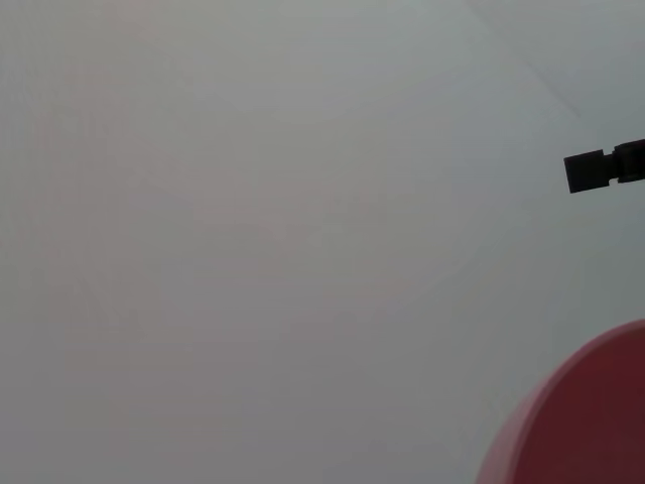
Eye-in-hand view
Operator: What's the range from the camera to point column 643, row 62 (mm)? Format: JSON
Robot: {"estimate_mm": 643}
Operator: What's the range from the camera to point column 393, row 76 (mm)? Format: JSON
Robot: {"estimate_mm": 614}
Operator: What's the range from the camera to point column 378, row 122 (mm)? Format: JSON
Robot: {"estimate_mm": 588}
